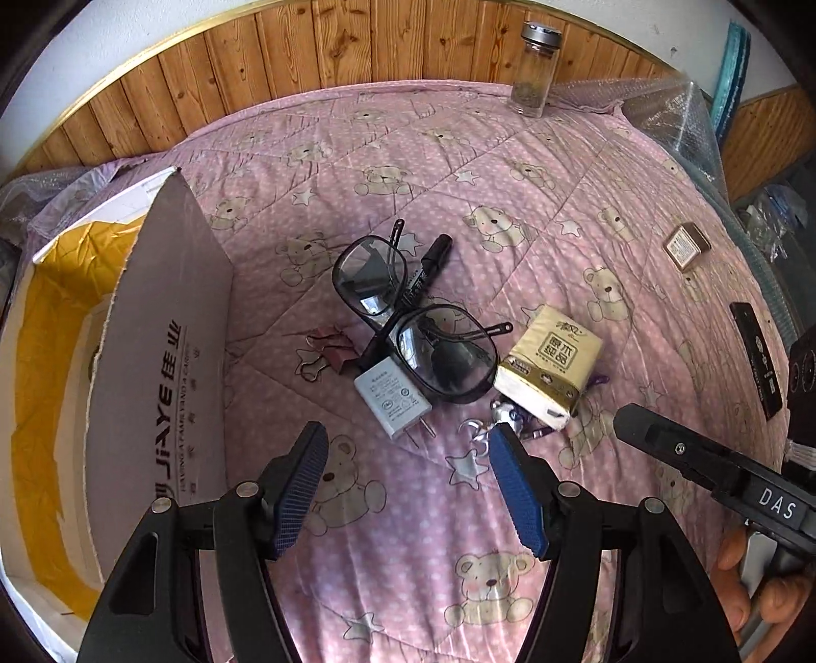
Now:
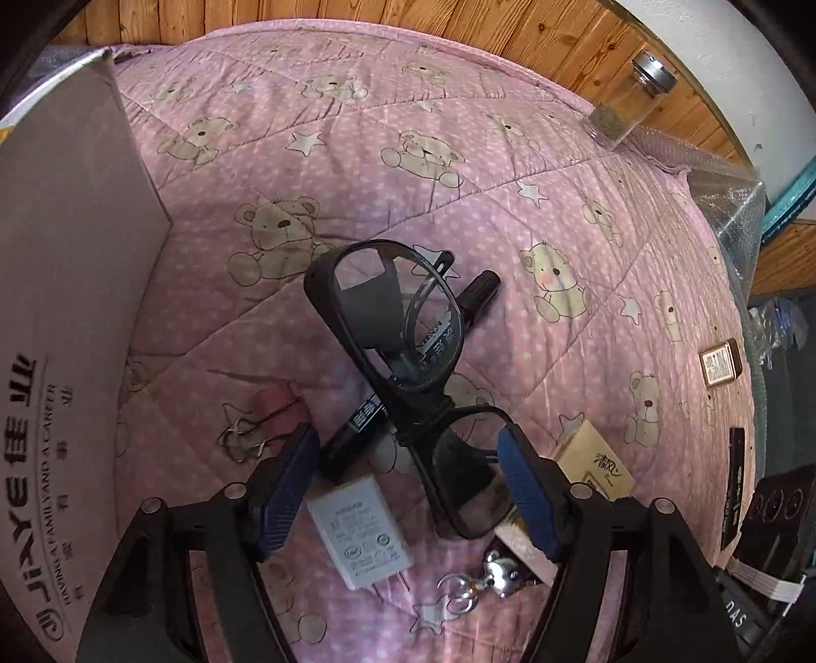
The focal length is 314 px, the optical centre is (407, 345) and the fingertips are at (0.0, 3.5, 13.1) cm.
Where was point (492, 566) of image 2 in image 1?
[498, 411]
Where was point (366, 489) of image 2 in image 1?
[388, 362]
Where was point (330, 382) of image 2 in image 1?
[357, 320]
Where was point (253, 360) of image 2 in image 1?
[309, 322]
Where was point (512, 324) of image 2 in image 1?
[467, 261]
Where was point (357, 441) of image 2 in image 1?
[380, 344]
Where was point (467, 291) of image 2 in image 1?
[430, 250]
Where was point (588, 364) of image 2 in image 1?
[538, 272]
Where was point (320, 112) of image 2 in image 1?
[305, 174]
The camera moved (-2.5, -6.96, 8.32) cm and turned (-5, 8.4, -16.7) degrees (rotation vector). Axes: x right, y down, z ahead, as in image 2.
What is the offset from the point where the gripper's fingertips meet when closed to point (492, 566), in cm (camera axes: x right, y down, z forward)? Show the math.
Same point in image 1: (498, 411)
Lens distortion: too large to triangulate
Depth: about 12.2 cm
Right of the camera: about 4.2 cm
Down from the camera: about 10.8 cm
From the fingertips = (right, down, depth) - fingertips = (4.2, 10.8, 12.2) - (0.0, 3.5, 13.1) = (4.2, 7.3, -0.9) cm
Between the fingers? no
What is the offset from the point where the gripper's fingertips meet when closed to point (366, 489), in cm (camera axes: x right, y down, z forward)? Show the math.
Same point in image 1: (388, 362)
Lens distortion: too large to triangulate
Depth: about 11.1 cm
Right of the camera: about -1.6 cm
Down from the camera: about 5.5 cm
From the fingertips = (right, down, depth) - fingertips = (-1.6, 5.5, 11.1) - (0.0, 3.5, 13.1) = (-1.6, 2.0, -2.0) cm
Between the fingers? maybe
